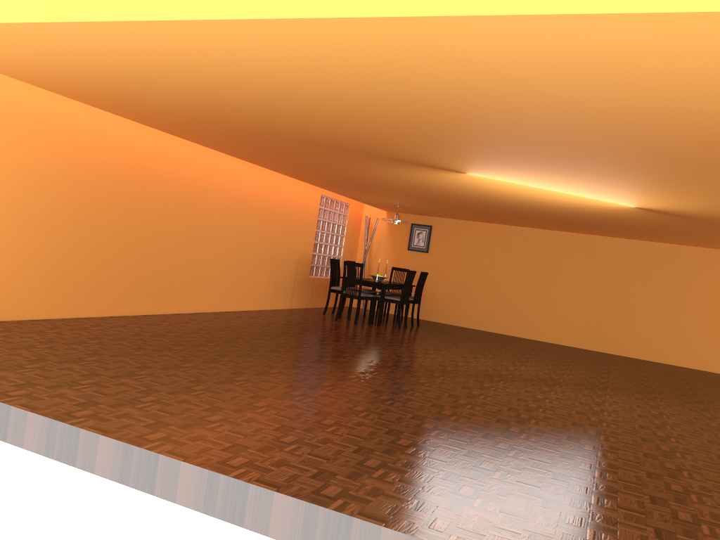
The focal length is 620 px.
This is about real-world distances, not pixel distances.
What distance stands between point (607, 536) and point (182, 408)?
2.00 m

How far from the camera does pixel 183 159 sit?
20.9 feet

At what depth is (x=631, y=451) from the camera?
3.60 m

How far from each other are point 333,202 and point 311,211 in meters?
0.74

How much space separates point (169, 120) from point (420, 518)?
12.3 feet

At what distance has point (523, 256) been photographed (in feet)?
32.0

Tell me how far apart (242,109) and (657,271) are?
7.19 metres

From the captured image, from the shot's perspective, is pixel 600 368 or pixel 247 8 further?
pixel 600 368

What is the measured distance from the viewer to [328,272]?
9932mm

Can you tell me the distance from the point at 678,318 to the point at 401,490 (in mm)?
7793

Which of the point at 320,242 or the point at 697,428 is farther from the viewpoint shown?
the point at 320,242

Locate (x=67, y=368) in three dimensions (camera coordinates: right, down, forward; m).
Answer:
(-1.69, 0.57, 3.61)

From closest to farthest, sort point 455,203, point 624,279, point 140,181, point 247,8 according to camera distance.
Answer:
point 247,8, point 140,181, point 455,203, point 624,279

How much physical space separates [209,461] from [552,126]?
2374mm

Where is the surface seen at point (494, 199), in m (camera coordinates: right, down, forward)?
(1.47, -0.77, 6.79)

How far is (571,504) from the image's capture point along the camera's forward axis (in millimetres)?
2567

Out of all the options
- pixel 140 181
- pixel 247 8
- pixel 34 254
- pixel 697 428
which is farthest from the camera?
pixel 140 181

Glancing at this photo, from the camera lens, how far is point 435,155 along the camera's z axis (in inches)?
183

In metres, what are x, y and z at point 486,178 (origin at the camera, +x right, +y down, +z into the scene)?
(1.09, -0.79, 5.40)

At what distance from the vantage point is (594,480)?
9.64ft

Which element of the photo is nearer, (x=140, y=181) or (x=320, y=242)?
(x=140, y=181)

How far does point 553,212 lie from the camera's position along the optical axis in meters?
7.24

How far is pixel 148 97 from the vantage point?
4.08 meters
